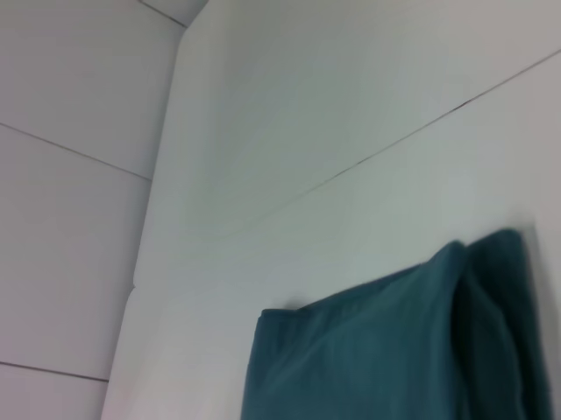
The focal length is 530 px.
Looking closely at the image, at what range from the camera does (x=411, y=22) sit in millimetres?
508

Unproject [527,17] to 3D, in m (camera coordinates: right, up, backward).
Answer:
(0.176, 0.142, -0.391)

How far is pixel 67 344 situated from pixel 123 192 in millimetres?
298

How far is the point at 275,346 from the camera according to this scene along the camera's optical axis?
50.5cm

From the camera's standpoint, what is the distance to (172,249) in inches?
33.34

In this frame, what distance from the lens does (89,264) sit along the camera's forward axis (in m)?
0.955

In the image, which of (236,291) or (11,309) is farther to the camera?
(11,309)

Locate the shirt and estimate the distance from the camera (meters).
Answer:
[386,351], 0.376 meters

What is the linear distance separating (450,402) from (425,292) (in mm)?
75

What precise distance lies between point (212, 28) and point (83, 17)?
0.260 meters

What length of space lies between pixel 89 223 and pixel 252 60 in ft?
1.408

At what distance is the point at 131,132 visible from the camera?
1082mm

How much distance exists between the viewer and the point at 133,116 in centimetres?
109.3

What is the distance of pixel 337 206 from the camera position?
1.675 ft

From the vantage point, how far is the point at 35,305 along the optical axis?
885mm

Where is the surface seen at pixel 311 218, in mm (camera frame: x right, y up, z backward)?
(26, -7, -540)

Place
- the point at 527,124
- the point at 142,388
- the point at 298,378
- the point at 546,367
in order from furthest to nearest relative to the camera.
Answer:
the point at 142,388, the point at 298,378, the point at 527,124, the point at 546,367

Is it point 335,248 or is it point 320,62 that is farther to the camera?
point 320,62
